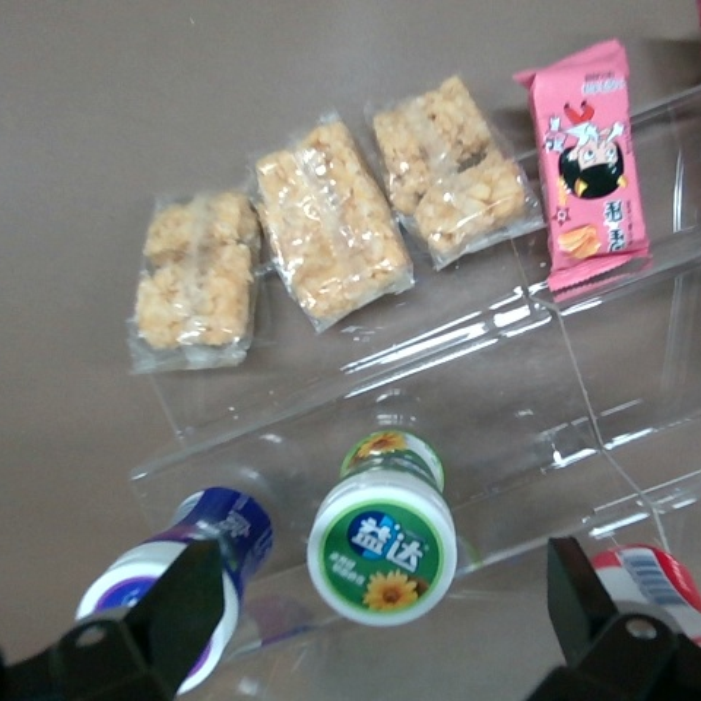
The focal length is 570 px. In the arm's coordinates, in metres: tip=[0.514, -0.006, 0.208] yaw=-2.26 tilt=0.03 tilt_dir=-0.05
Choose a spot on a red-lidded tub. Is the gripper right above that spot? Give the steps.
Red-lidded tub: at (653, 584)
Spot straight below the gripper: (402, 481)
Error right in the image ≈ 0.088 m
Error up in the image ≈ -0.035 m
Image right, in the arm's axes = (cos(yaw), sin(yaw)) = (cos(-2.26), sin(-2.26)) = (-0.636, -0.772)
Image up, in the arm's axes = (-sin(yaw), cos(yaw)) = (0.772, -0.636)
Move = error right × image right + error up × image up = 0.088 × (-0.636, -0.772) + (-0.035) × (0.772, -0.636) = (-0.083, -0.046) m
Target = tip + move = (0.514, -0.006) + (-0.083, -0.046) = (0.431, -0.052) m
Distance to move = √((-0.083)² + (-0.046)²) = 0.095 m
Lined up (within 0.02 m)? 0.095 ≥ 0.02, so no
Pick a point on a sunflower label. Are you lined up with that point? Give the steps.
Sunflower label: at (383, 544)
Spot straight below the gripper: (402, 481)
Error right in the image ≈ -0.007 m
Error up in the image ≈ -0.021 m
Image right, in the arm's axes = (cos(yaw), sin(yaw)) = (cos(-2.26), sin(-2.26)) = (-0.636, -0.772)
Image up, in the arm's axes = (-sin(yaw), cos(yaw)) = (0.772, -0.636)
Move = error right × image right + error up × image up = -0.007 × (-0.636, -0.772) + (-0.021) × (0.772, -0.636) = (-0.012, 0.019) m
Target = tip + move = (0.514, -0.006) + (-0.012, 0.019) = (0.502, 0.013) m
Distance to move = √((-0.012)² + 0.019²) = 0.022 m
Lined up (within 0.02 m)? 0.022 ≥ 0.02, so no
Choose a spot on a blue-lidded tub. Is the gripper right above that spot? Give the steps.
Blue-lidded tub: at (221, 520)
Spot straight below the gripper: (402, 481)
Error right in the image ≈ -0.086 m
Error up in the image ≈ -0.032 m
Image right, in the arm's axes = (cos(yaw), sin(yaw)) = (cos(-2.26), sin(-2.26)) = (-0.636, -0.772)
Image up, in the arm's axes = (-sin(yaw), cos(yaw)) = (0.772, -0.636)
Move = error right × image right + error up × image up = -0.086 × (-0.636, -0.772) + (-0.032) × (0.772, -0.636) = (0.030, 0.087) m
Target = tip + move = (0.514, -0.006) + (0.030, 0.087) = (0.544, 0.081) m
Distance to move = √(0.030² + 0.087²) = 0.092 m
Lined up (within 0.02 m)? 0.092 ≥ 0.02, so no
